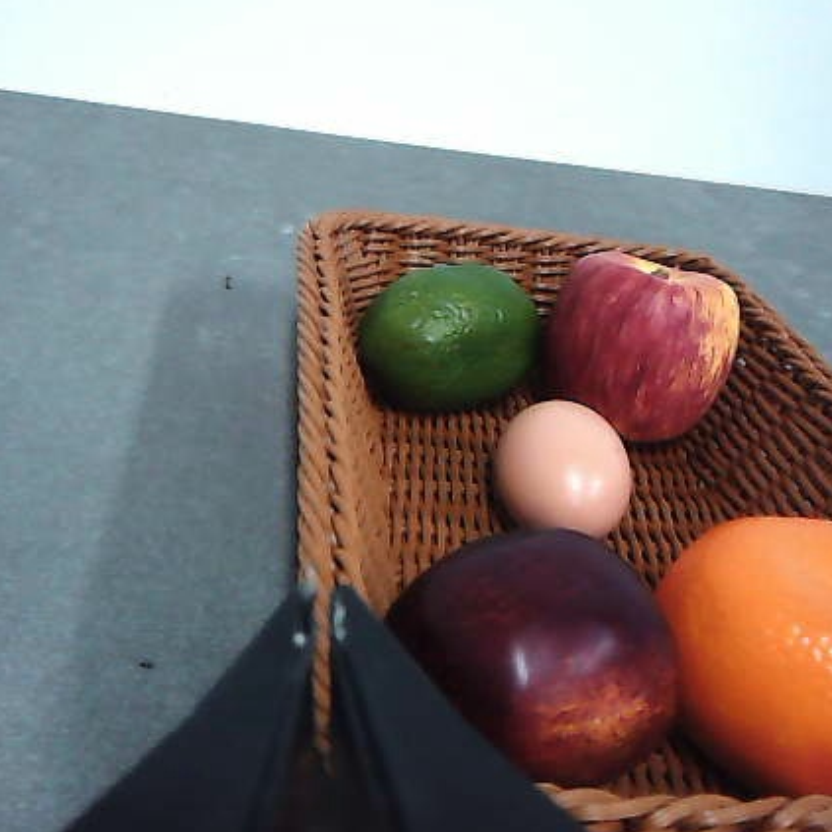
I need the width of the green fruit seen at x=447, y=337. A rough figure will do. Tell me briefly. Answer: It measures about 3 in.
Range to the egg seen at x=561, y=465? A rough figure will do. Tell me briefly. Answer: Roughly 11 in.
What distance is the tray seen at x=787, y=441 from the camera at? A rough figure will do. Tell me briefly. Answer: The tray seen at x=787, y=441 sits about 13 in away.
